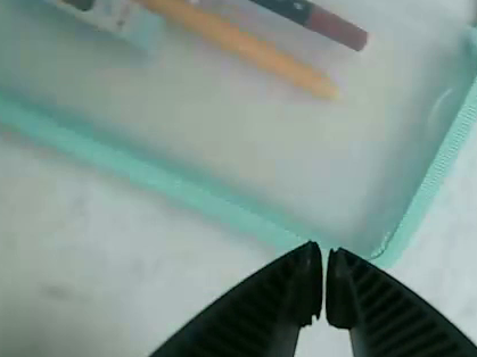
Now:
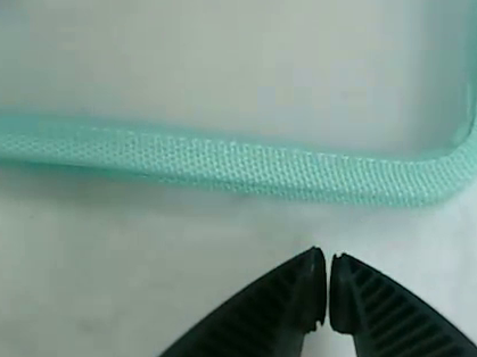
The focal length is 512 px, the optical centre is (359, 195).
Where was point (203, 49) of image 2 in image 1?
[253, 143]
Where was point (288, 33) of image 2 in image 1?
[310, 150]
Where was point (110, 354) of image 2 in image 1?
[142, 311]
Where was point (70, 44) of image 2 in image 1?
[167, 108]
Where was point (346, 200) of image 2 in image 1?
hidden
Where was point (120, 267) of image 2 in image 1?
[162, 263]
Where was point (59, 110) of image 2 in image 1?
[148, 150]
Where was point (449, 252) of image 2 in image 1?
hidden
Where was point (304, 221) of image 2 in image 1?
hidden
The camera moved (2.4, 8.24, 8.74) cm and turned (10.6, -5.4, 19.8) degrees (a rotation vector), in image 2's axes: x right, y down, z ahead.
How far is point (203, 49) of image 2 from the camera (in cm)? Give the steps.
Match in image 1: (253, 143)
Lens distortion: small
Without the rotation = (253, 143) rotated by (-10.6, 5.4, -19.8) degrees = (306, 267)
Parallax in y = 267 - 49 = 218 px
Pixels from centre = 267 - 195 = 72 px
Depth = (focal length * move down - pixels from centre * move ahead) / parallax = (512 * 8.24 - 72 * 8.74) / 218 = (4218.88 - 629.28) / 218 = 3589.6 / 218 = 16.5 cm
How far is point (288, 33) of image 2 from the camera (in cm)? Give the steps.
Match in image 1: (310, 150)
Lens distortion: small
Without the rotation = (310, 150) rotated by (-10.6, 5.4, -19.8) degrees = (361, 254)
Parallax in y = 254 - 33 = 221 px
Pixels from centre = 254 - 195 = 59 px
Depth = (focal length * move down - pixels from centre * move ahead) / parallax = (512 * 8.24 - 59 * 8.74) / 221 = (4218.88 - 515.66) / 221 = 3703.22 / 221 = 16.8 cm
